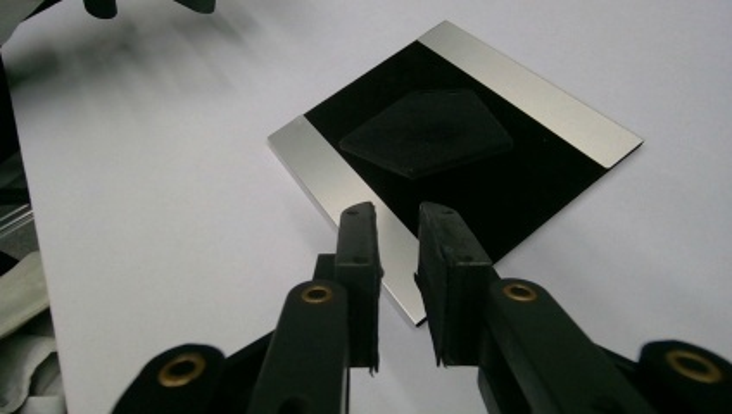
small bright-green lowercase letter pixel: not in frame
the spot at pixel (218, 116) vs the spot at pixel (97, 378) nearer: the spot at pixel (97, 378)
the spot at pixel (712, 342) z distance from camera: 6.3 inches
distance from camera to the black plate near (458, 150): 8.8 inches
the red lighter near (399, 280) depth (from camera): not in the image
